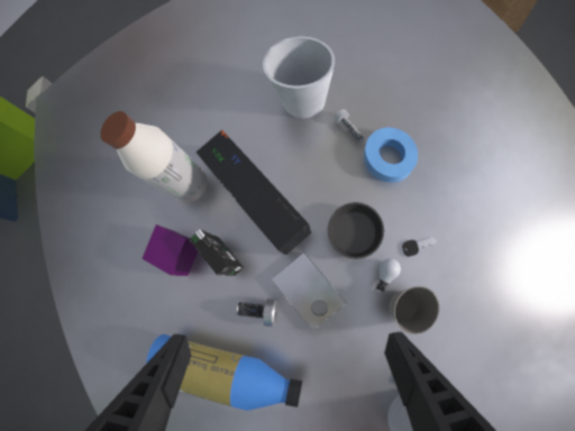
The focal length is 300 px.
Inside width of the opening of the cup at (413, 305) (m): 0.044
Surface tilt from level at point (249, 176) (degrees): 0
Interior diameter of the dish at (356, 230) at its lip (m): 0.057
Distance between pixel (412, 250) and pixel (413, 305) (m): 0.061
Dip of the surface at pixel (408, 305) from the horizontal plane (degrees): 0
